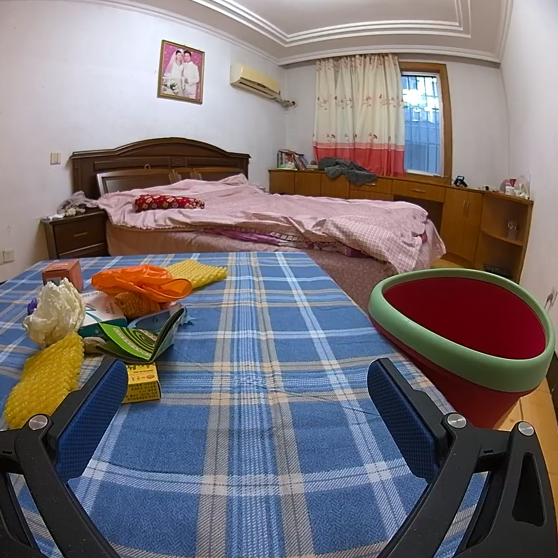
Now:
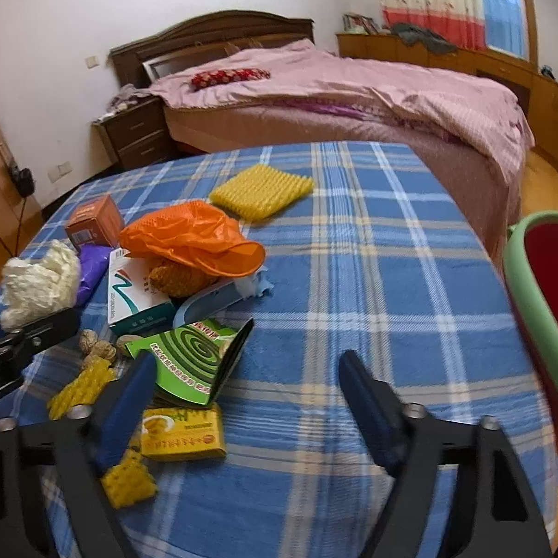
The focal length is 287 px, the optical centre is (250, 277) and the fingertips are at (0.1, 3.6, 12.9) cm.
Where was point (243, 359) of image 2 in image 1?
[173, 351]
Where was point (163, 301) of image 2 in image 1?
[120, 317]
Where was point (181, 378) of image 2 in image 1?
[132, 347]
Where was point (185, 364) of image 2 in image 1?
[135, 342]
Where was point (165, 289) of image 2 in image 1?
[124, 307]
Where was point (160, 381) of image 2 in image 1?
[119, 345]
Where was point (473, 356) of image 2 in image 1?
[340, 347]
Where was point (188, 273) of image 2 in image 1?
[140, 300]
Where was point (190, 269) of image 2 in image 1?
[142, 296]
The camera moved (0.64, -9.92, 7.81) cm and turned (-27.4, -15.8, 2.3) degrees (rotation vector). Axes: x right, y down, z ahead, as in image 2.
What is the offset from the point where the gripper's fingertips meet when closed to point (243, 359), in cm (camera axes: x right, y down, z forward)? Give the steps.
Match in image 1: (173, 351)
Lens distortion: small
With the camera's turn undone = (173, 351) rotated by (27.4, 15.8, -2.3) degrees = (256, 211)
Shift in y = 211 - 359 = -148 px
Pixels from centre = 211 - 277 = -66 px
Depth = (focal length * move down - pixels from centre * move ahead) / shift = (287 * (-9.92) - (-66) * 7.81) / (-148) = (-2847.04 - (-515.46)) / (-148) = -2331.58 / (-148) = 15.8 cm
Right of the camera ≈ -0.4 cm
Down from the camera ≈ 4.7 cm
From the fingertips = (right, down, depth) - fingertips = (-0.4, 4.7, 15.8) - (0.1, 3.6, 12.9) = (-0.5, 1.1, 2.9) cm
Would the fingertips close on that exact spot? no
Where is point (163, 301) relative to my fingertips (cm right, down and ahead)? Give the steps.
Match in image 1: (120, 317)
Lens distortion: large, but it mostly cancels out here
With the camera's turn undone = (120, 317) rotated by (27.4, 15.8, -2.3) degrees = (203, 181)
Shift in y = 181 - 301 = -120 px
Pixels from centre = 181 - 277 = -96 px
Depth = (focal length * move down - pixels from centre * move ahead) / shift = (287 * (-9.92) - (-96) * 7.81) / (-120) = (-2847.04 - (-749.76)) / (-120) = -2097.28 / (-120) = 17.5 cm
Right of the camera ≈ -5.5 cm
Down from the camera ≈ 1.6 cm
From the fingertips = (right, down, depth) - fingertips = (-5.5, 1.6, 17.5) - (0.1, 3.6, 12.9) = (-5.6, -2.0, 4.6) cm
Would the fingertips close on that exact spot? no
